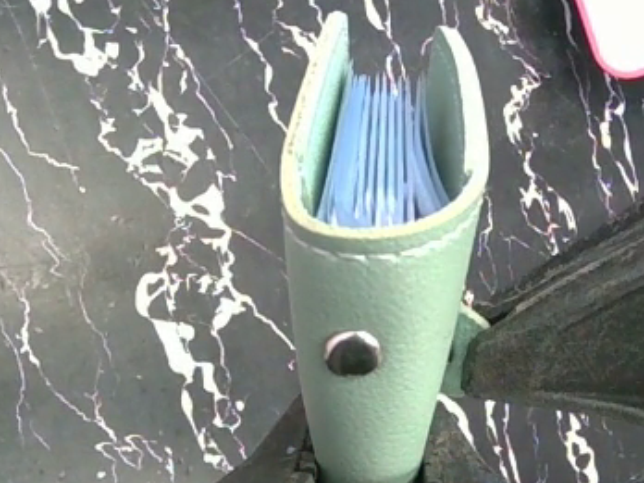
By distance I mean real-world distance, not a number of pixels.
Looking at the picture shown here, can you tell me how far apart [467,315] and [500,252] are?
373 mm

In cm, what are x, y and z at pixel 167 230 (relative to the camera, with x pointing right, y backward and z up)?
(-7.0, -37.8, 0.4)

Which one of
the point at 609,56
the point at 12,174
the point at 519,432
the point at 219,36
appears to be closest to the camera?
the point at 12,174

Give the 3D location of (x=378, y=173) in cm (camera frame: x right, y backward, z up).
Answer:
(0.7, -10.0, 0.8)

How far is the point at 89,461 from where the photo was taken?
333mm

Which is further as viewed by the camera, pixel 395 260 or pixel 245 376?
pixel 245 376

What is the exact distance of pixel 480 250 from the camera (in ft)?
1.630

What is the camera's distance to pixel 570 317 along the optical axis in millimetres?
135

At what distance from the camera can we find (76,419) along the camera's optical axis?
1.096 feet

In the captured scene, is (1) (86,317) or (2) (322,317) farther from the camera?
(1) (86,317)

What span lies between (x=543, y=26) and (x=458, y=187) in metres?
0.533

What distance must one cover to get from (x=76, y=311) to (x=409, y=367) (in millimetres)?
277

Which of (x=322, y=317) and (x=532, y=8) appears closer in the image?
(x=322, y=317)

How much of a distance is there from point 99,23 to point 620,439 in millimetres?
422

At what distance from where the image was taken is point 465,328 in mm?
144

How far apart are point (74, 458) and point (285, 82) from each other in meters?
0.220

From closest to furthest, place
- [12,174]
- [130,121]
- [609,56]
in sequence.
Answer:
[12,174] → [130,121] → [609,56]

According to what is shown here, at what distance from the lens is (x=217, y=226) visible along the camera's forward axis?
393mm

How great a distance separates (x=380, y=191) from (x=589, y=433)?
0.479 m

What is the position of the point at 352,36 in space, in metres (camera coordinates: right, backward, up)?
(0.019, -0.473, 0.117)

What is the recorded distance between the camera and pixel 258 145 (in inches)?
16.45

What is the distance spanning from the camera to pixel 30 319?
33.4cm

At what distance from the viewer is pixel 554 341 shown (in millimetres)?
137
